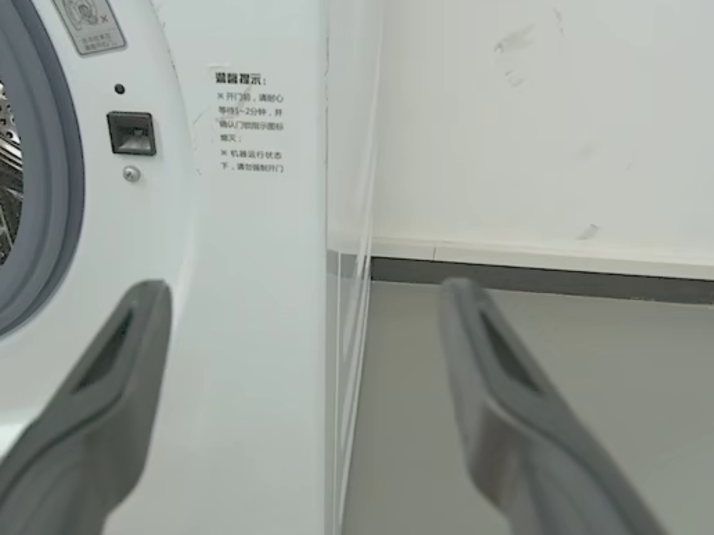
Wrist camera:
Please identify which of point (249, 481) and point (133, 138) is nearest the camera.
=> Point (133, 138)
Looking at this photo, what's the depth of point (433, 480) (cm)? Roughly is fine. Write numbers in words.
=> Seventy-six centimetres
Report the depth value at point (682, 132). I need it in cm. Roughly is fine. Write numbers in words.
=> Ninety centimetres
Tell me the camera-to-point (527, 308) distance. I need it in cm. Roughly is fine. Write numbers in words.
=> One hundred two centimetres
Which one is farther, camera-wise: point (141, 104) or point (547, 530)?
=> Point (141, 104)
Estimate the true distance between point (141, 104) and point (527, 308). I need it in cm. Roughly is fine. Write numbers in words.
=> Seventy-nine centimetres
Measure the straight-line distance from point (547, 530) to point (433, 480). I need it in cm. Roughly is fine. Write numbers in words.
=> Seventy-two centimetres
